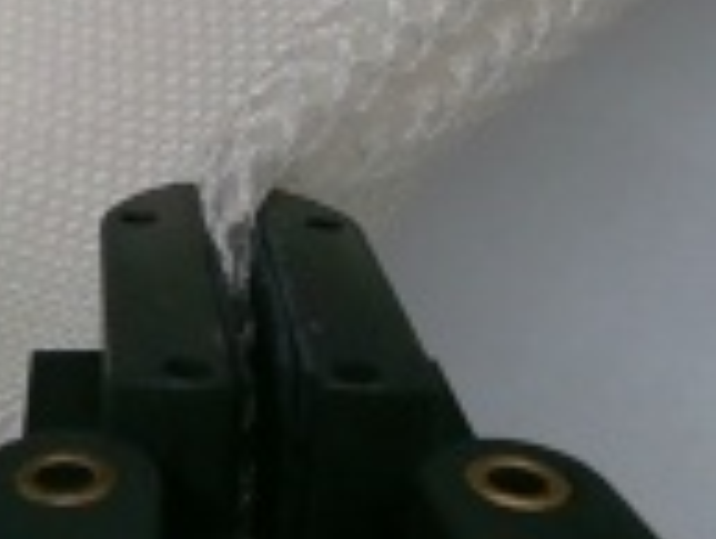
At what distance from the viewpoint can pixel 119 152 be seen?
0.189 m

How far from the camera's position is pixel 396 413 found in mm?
77

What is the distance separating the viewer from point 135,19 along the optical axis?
7.90 inches

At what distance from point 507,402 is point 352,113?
6.9 cm

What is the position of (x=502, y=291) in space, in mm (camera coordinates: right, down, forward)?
(20, 3, 185)

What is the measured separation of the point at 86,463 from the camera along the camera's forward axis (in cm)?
7.1

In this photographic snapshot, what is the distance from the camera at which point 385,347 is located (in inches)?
3.23

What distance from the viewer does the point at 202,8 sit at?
0.199m

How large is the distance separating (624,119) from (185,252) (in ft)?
0.416

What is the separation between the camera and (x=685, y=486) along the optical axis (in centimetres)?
17.1

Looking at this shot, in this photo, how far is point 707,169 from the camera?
202 millimetres

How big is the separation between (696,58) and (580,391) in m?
0.069

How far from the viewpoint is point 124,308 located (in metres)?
0.086

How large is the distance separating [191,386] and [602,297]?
11.8 centimetres

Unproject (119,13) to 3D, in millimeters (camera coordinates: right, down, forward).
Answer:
(-41, -44, 202)

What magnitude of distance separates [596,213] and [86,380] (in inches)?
4.82

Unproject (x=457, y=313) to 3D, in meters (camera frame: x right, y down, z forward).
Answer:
(0.013, 0.006, 0.182)
